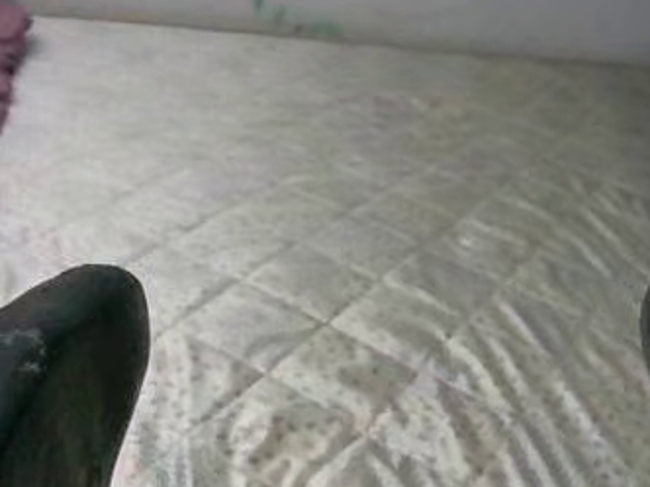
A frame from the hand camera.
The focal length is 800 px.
How much farther from the camera is the point at (259, 51) than the point at (16, 333), in inches? No need to be exact. Leave out the unit. Answer: 48
How much farther from the camera is the point at (365, 200) than the point at (188, 364), in inches? No need to be exact. Leave out the unit. Answer: 11
please estimate depth for the point at (508, 421)
Report lengths in inches. No need to be exact. Leave out the unit. Answer: 26
From where this photo was taken, how far away is the point at (200, 390), in inches? No need to be exact. Leave out the unit. Answer: 25
For the log: distance between the point at (200, 390) and the point at (365, 200), in inches? No need to be exact. Leave out the unit. Answer: 15
Need depth of the point at (435, 407) from the camera. Report lengths in inches. No need to be exact. Leave out the unit. Answer: 26
